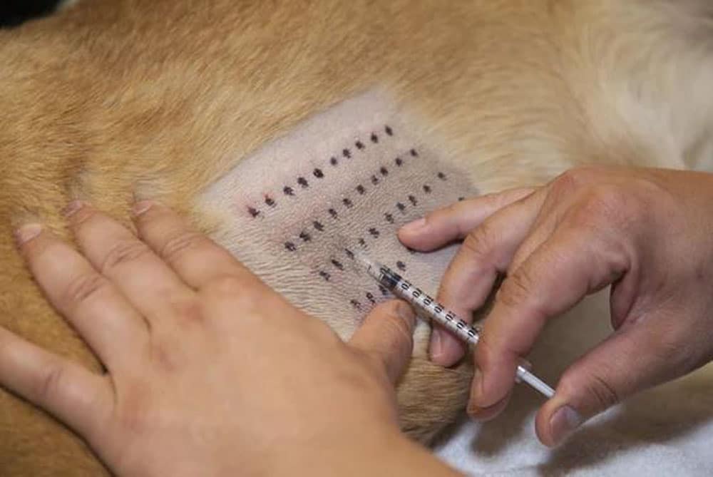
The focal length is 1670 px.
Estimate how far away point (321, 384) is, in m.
0.597
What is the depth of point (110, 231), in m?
0.652
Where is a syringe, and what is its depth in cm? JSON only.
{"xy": [441, 315], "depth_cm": 68.4}
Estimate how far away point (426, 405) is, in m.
0.697
